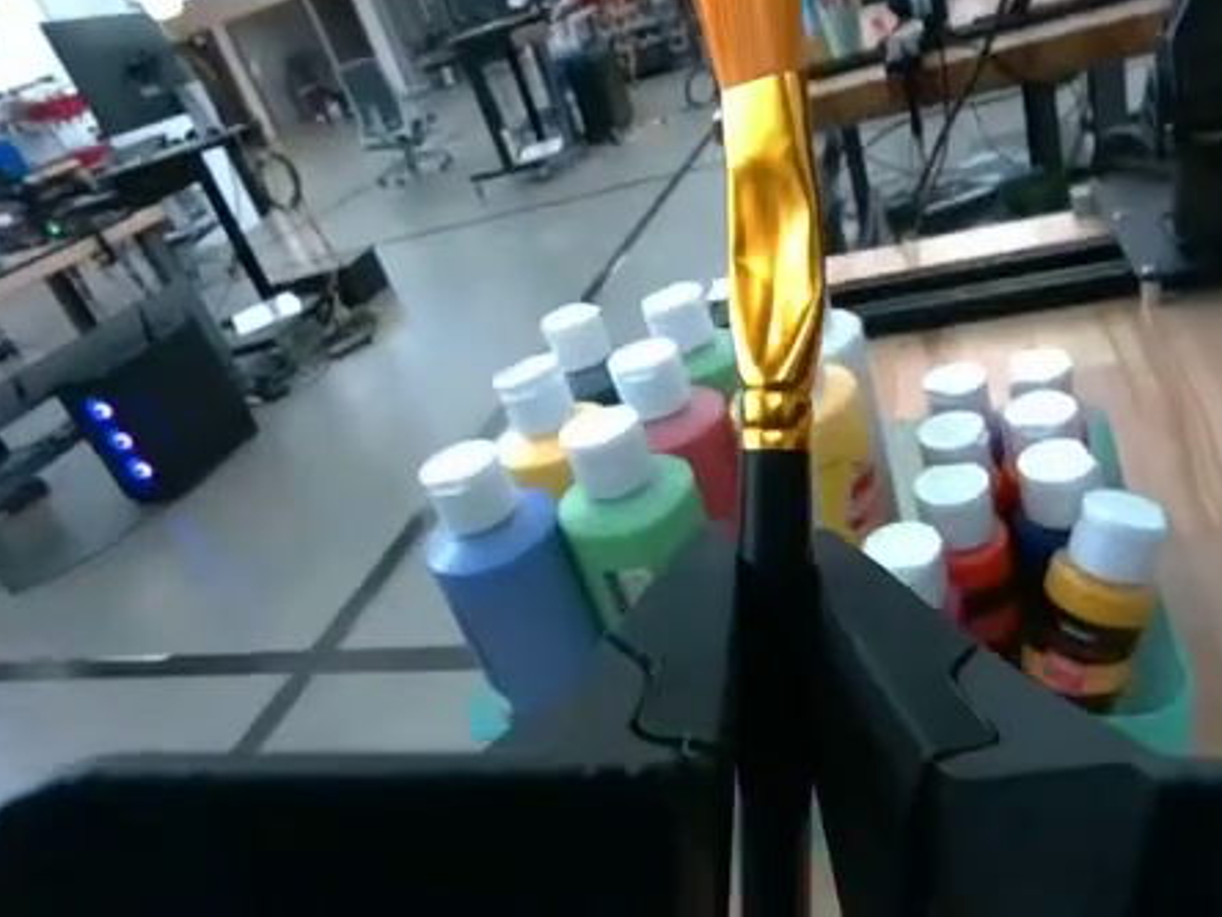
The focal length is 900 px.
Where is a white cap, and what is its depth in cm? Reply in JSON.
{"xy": [466, 486], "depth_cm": 29.3}
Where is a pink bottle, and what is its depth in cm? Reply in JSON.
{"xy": [681, 408], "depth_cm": 33.8}
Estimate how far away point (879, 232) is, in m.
2.547
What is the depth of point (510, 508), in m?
0.303
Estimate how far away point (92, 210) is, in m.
3.131
